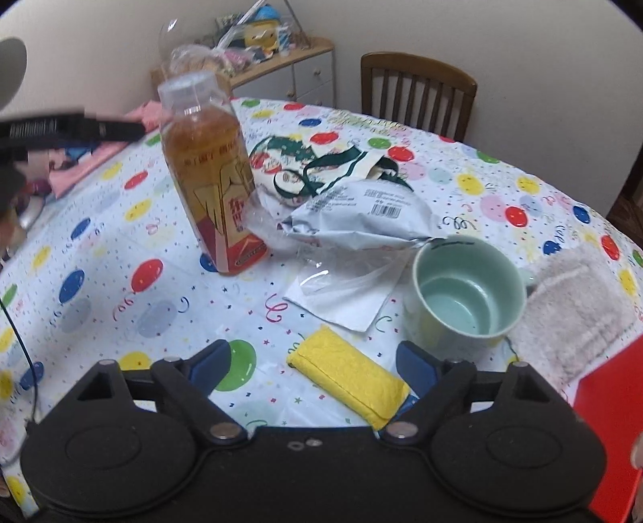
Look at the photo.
Where along the depth axis is the mug at column 466, row 294, counting from the camera? Report lengths in millimeters. Tell me briefly. Answer: Estimated at 214 millimetres.
In terms of depth, which comes first from the camera: the point at column 271, row 61 or the counter at column 121, row 250? Answer in a sentence. Answer: The counter at column 121, row 250 is in front.
Depth order question: does the point at column 413, row 319 come after the point at column 443, row 475 going away from the camera? True or false? Answer: True
How far does the camera sit from the point at column 185, row 180? Report lengths in millimeters. Tell me briefly. Answer: Estimated at 188 millimetres.
What's the camera depth reading for the point at column 224, row 81? Report lengths in millimeters. Tell me briefly. Answer: Maybe 597 millimetres.
Depth estimate for the point at column 115, row 227, please. Report lengths in millimeters. Tell me briefly. Answer: About 343 millimetres from the camera.
Depth to the point at column 226, row 130, please. Report lengths in millimeters. Tell me briefly. Answer: 189 millimetres from the camera.
